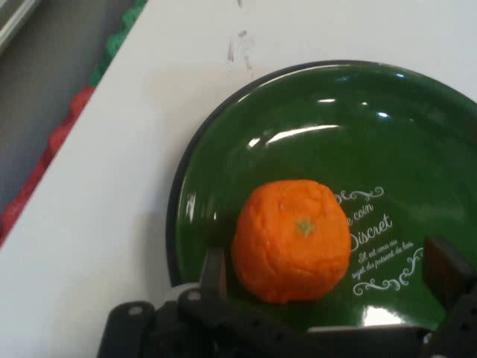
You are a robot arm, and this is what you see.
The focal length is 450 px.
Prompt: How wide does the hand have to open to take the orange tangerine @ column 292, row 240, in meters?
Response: 0.061 m.

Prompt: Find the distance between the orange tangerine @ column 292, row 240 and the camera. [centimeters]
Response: 21.6 cm.

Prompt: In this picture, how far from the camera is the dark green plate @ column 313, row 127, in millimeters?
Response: 295 mm.

